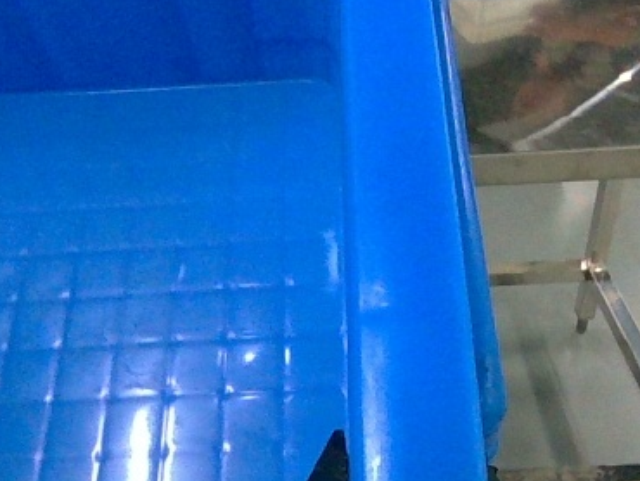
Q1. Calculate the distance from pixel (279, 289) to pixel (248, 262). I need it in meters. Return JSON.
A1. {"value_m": 0.018}

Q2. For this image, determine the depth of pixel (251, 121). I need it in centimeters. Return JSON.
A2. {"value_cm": 30.4}

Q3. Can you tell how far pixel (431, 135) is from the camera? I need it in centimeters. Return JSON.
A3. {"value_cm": 9.8}

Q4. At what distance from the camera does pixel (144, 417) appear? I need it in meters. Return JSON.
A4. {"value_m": 0.243}

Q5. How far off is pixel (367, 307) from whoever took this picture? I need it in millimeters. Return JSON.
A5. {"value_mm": 86}

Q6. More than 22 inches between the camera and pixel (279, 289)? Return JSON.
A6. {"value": false}

